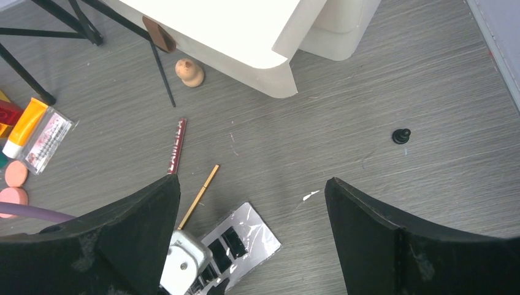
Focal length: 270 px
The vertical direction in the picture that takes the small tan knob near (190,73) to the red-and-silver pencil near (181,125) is down.
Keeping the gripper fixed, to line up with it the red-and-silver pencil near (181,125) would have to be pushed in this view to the right.
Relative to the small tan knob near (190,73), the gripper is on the right.
